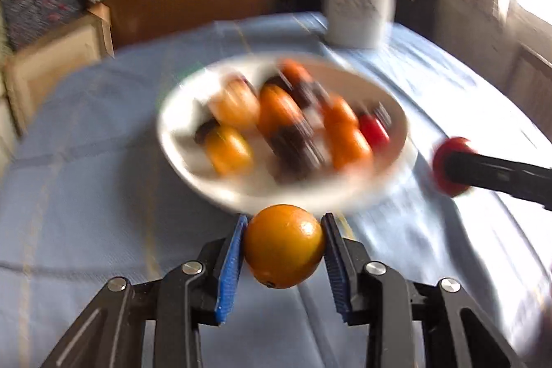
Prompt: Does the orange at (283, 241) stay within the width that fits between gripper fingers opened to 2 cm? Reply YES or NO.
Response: NO

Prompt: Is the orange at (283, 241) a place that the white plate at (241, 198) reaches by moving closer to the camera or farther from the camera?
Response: closer

